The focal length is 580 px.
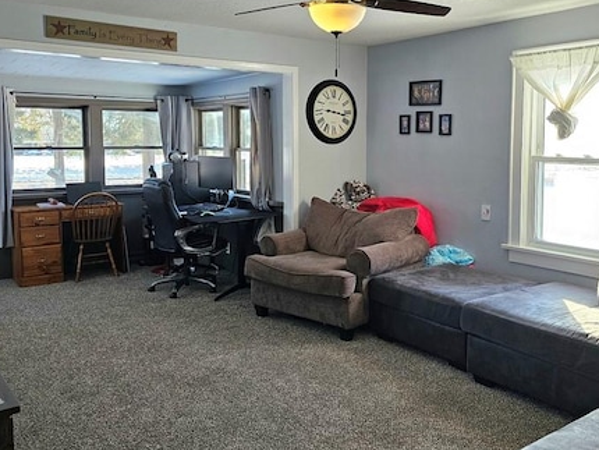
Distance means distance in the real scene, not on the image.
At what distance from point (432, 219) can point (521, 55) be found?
1586mm

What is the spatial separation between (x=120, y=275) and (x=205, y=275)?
1.03 meters

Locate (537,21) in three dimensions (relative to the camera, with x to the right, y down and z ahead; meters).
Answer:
(1.72, -1.47, 3.97)

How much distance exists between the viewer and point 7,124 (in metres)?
6.26

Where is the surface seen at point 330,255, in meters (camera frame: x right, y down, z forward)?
(0.27, 0.25, 4.82)

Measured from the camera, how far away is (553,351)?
9.52ft

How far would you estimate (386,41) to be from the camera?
5119 mm

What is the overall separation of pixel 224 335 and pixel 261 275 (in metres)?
0.55

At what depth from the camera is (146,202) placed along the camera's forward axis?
5799mm

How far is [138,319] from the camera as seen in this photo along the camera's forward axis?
189 inches

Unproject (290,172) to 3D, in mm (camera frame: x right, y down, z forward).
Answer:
(-78, -487, 5255)

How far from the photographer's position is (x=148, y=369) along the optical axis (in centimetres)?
373

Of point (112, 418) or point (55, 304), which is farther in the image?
point (55, 304)

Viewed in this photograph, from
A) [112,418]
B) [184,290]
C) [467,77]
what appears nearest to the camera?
[112,418]

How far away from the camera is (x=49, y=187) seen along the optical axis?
6.95m

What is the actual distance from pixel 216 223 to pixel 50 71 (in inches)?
101

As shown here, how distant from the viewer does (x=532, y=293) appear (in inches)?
140

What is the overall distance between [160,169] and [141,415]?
4727mm

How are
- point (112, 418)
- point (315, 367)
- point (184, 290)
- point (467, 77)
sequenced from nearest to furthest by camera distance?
1. point (112, 418)
2. point (315, 367)
3. point (467, 77)
4. point (184, 290)

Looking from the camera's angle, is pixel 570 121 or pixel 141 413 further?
pixel 570 121

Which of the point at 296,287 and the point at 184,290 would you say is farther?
the point at 184,290

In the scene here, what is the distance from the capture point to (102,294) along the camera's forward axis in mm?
5650

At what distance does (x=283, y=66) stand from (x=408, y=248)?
1961 millimetres
